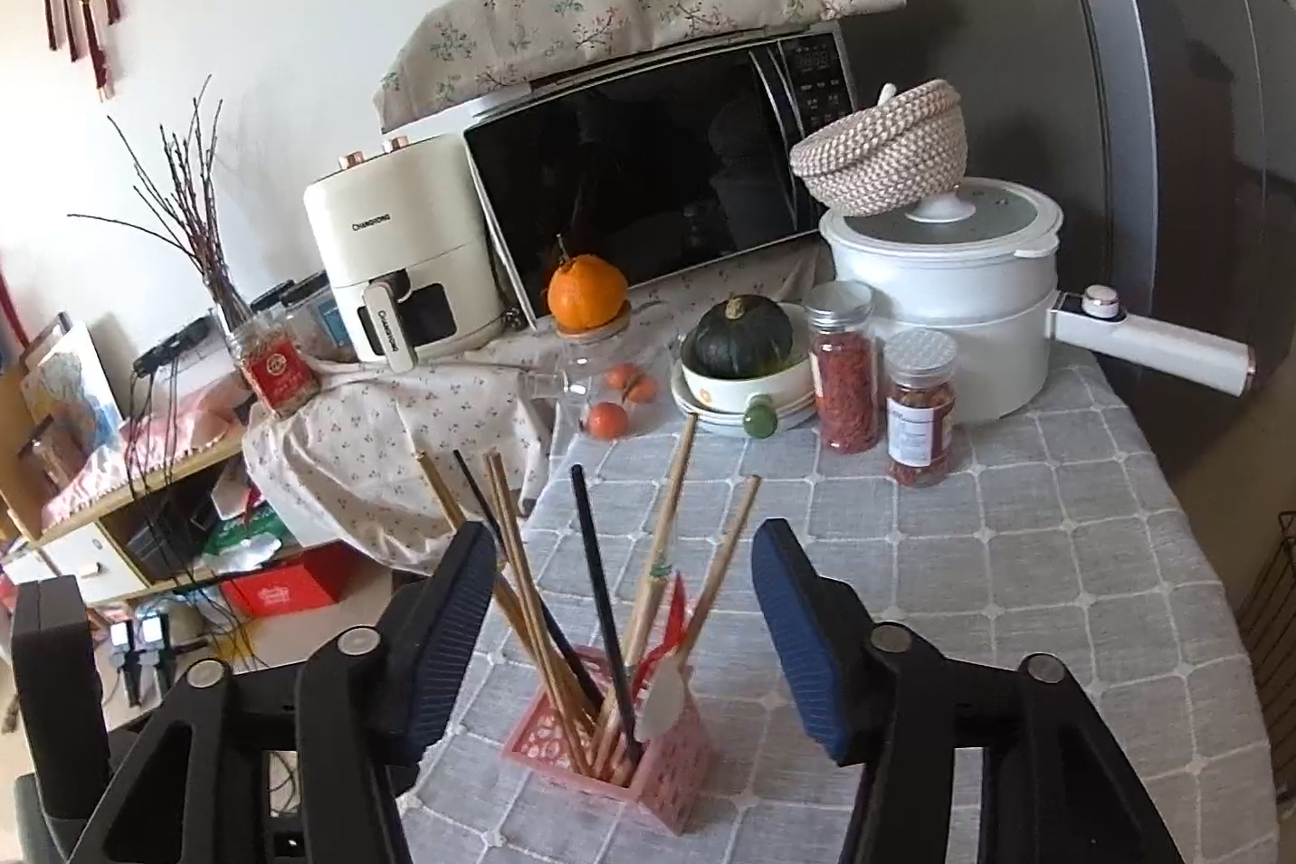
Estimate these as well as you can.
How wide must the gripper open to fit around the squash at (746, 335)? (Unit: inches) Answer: 4.0
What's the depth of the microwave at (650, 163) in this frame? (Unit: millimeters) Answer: 586
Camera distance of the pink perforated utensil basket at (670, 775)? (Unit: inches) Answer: 9.1
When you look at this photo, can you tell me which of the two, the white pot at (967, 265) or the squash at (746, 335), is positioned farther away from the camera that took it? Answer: squash
